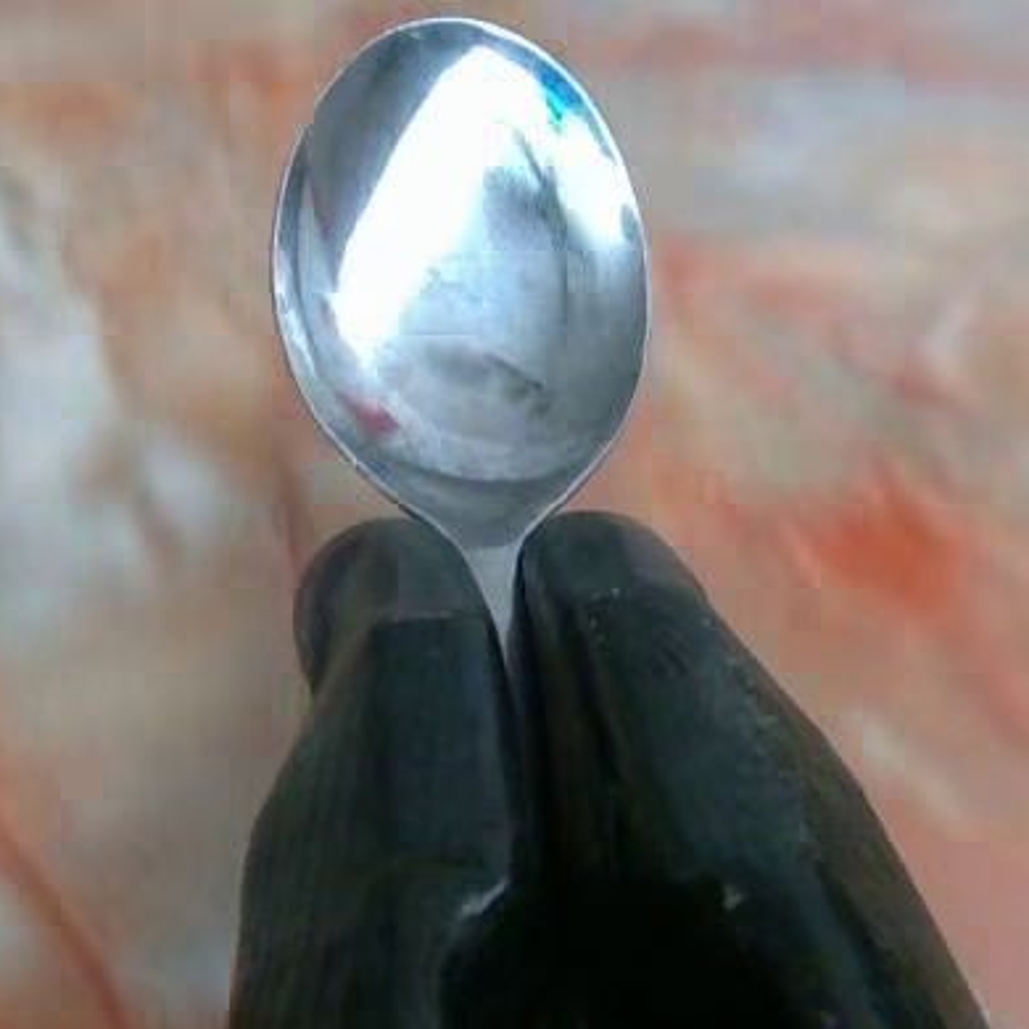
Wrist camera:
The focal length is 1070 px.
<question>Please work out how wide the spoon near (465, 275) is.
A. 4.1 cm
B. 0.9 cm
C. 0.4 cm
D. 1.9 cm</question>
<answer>A</answer>
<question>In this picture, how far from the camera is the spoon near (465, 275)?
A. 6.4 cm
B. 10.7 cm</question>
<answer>B</answer>
